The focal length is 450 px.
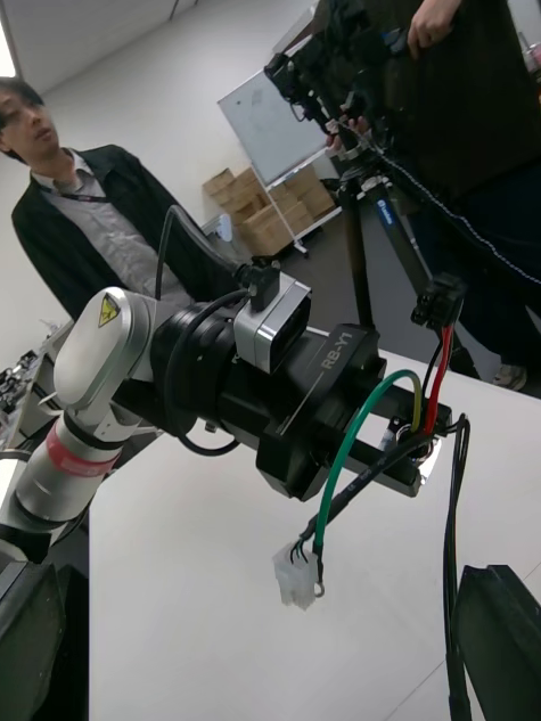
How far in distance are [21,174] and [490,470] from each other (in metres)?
4.636

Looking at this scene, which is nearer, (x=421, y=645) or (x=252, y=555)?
(x=421, y=645)

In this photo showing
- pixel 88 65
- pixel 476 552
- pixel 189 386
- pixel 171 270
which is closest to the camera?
pixel 189 386

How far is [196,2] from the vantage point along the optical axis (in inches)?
182.25

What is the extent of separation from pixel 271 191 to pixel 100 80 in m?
2.114

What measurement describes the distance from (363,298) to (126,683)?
3.219 feet

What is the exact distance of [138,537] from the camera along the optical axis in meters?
0.846

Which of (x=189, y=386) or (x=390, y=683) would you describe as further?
(x=390, y=683)

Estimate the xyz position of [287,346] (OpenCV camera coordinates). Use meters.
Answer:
(0.009, -0.008, 0.248)

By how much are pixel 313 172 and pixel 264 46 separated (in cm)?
161.3

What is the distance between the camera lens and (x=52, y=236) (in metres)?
1.369

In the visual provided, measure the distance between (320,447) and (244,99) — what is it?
4.658 meters

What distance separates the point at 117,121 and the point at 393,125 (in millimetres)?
4637

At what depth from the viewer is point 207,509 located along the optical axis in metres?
0.794

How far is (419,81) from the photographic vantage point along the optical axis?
2.993 ft

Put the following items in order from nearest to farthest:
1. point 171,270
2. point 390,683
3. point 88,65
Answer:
point 390,683, point 171,270, point 88,65

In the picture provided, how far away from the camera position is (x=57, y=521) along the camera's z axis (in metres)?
0.398

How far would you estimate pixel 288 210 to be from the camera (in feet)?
15.265

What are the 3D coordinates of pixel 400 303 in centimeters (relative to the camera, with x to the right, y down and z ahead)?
(77.1, -33.9, 267.6)

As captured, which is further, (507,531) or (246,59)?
(246,59)

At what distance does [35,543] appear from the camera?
39.6cm

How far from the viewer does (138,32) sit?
181.32 inches

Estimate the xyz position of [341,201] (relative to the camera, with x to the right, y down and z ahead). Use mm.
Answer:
(171, -387, 1088)
